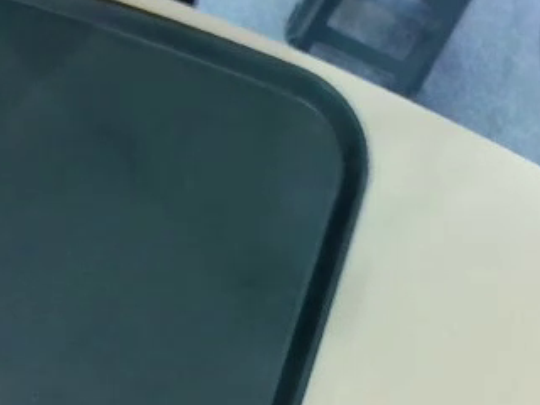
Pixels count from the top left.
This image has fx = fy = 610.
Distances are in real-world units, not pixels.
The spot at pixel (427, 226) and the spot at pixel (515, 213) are 69mm apart.
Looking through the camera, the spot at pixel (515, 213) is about 390mm away.
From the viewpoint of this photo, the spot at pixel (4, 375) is 306mm away.
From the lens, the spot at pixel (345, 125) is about 370mm away.
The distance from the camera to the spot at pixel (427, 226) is 375mm.
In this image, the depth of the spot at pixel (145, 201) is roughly 344mm.
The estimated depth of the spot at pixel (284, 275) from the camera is 347mm.
